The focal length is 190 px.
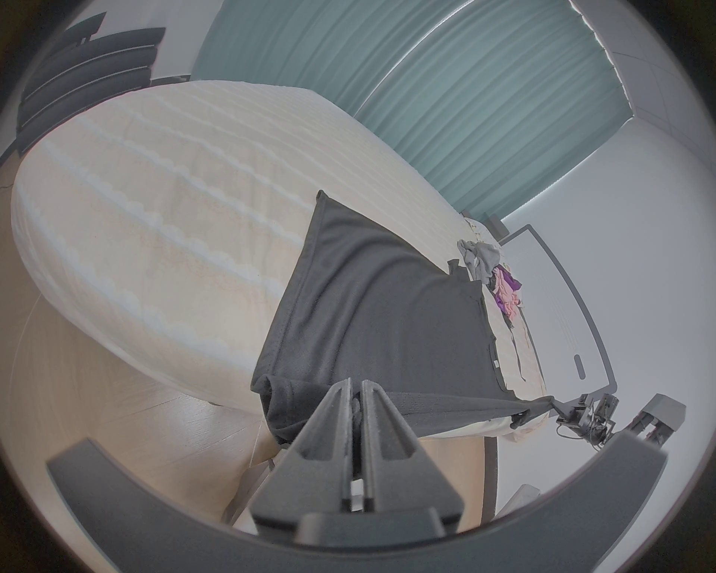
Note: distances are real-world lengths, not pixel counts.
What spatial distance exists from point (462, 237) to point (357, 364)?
0.983 meters

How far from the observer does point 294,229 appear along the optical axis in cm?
24.0

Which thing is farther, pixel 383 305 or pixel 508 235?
pixel 508 235

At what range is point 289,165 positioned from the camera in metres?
0.302

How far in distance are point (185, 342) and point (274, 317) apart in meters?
0.079

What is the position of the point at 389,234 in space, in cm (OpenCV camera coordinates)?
(6.3, -10.2, 37.0)

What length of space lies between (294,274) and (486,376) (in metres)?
0.465

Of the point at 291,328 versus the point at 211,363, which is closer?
the point at 211,363

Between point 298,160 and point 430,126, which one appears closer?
point 298,160

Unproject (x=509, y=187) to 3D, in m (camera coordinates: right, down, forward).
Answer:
(1.504, -0.977, 1.463)

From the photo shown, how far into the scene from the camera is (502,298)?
0.776 meters

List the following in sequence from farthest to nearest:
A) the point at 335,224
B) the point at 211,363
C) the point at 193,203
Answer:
the point at 335,224 → the point at 193,203 → the point at 211,363

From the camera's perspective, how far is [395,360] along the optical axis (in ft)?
0.763

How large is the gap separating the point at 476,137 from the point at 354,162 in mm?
1527

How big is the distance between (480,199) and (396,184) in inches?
61.98

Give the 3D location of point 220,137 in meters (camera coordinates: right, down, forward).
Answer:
(-0.226, -0.246, 0.227)

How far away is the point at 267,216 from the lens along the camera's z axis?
221mm

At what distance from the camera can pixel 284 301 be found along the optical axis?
0.183 meters

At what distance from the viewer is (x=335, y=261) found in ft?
0.810

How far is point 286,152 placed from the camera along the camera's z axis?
315 mm

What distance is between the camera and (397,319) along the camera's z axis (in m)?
0.272

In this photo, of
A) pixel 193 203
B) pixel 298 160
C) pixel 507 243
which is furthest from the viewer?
pixel 507 243

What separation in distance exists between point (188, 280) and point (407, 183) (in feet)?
2.740
